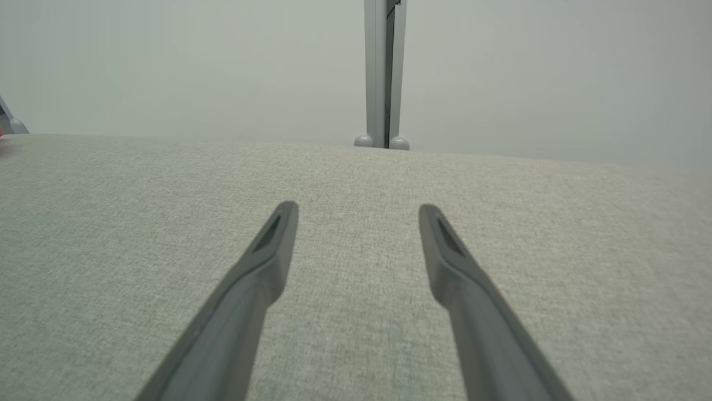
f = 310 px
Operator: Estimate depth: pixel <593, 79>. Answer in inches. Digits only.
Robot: 17.9
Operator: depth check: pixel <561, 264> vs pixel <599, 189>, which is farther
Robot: pixel <599, 189>
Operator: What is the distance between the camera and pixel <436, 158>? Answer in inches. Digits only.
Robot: 11.2
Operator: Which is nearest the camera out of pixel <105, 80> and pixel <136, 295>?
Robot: pixel <136, 295>
